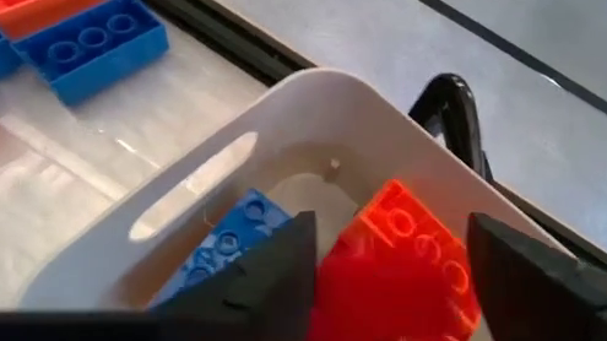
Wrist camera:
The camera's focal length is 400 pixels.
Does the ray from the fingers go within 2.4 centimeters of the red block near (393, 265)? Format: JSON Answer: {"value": false}
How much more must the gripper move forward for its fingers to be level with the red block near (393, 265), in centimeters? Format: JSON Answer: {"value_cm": 4.2}
